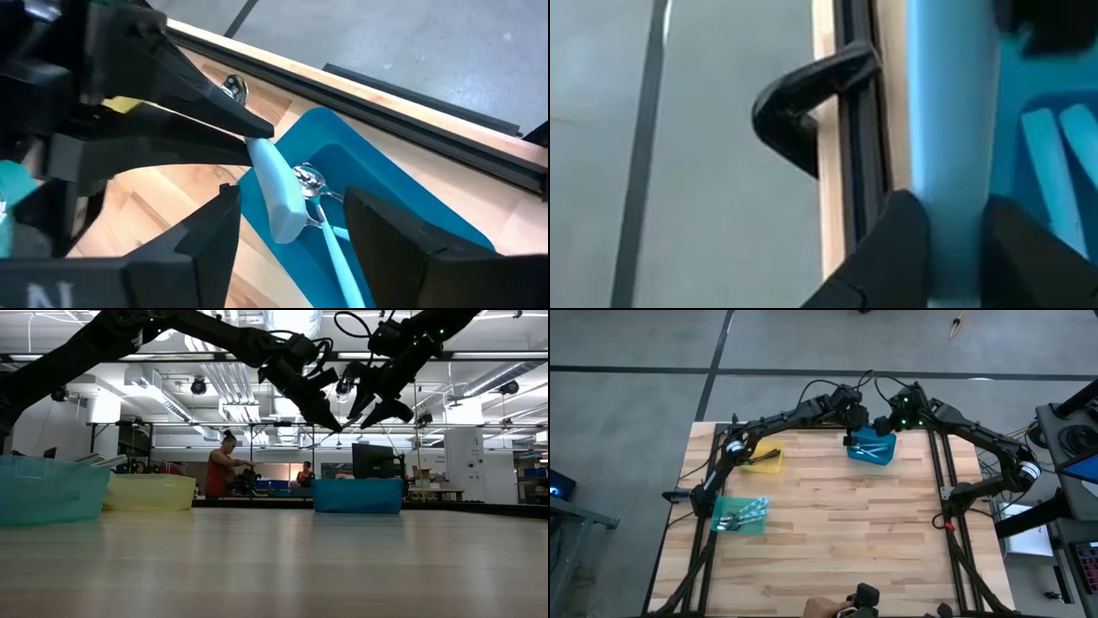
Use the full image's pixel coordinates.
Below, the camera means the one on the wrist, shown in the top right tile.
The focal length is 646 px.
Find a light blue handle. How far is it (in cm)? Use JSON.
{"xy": [946, 46], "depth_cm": 9.6}
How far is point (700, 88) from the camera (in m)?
1.702
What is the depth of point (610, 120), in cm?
181.6
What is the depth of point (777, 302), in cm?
132.2
